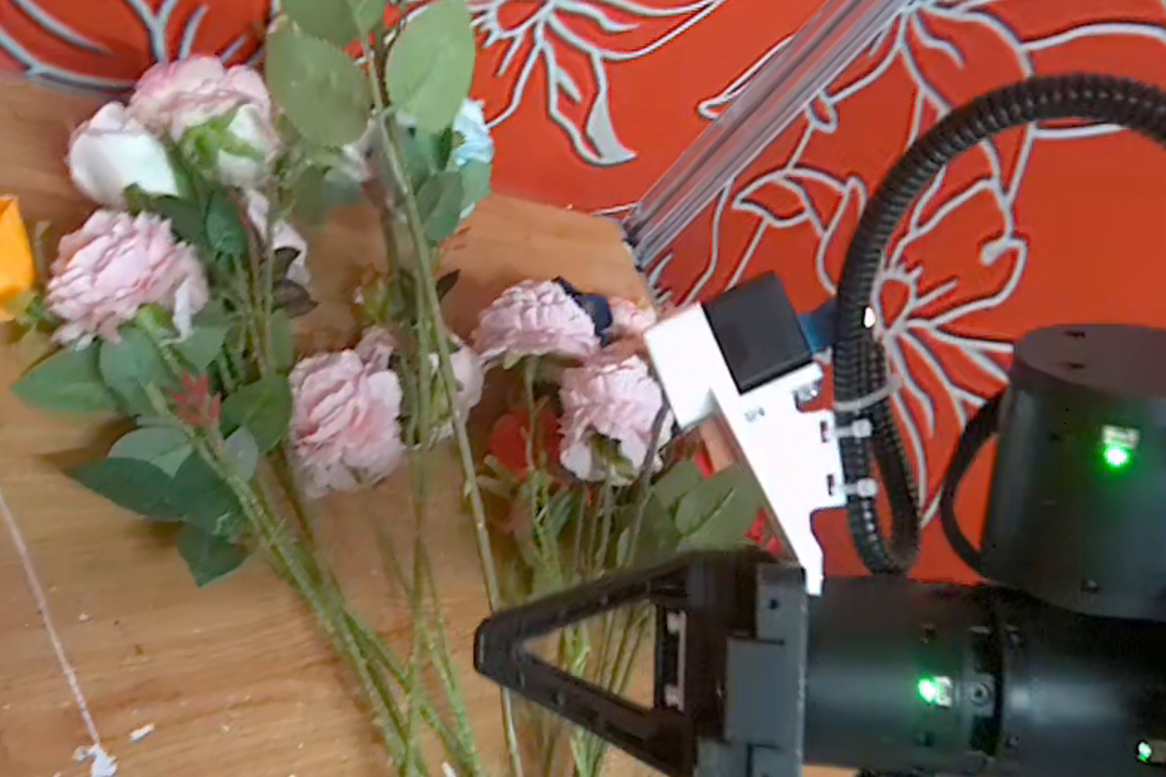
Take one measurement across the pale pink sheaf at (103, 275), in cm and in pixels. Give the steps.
True span ≈ 6.7 cm
Opposite edges: (44, 285), (199, 261)
Apparent span = √((199 − 44)² + (285 − 261)²) = 157 px
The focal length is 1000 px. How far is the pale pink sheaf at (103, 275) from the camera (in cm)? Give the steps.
Distance = focal length × true span / apparent span = 1000 × 6.7 / 157 = 42.7 cm
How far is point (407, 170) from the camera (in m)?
0.580
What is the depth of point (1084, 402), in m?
0.250
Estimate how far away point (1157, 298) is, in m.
0.675
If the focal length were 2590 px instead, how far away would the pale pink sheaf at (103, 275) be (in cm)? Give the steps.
Distance = focal length × true span / apparent span = 2590 × 6.7 / 157 = 110.5 cm
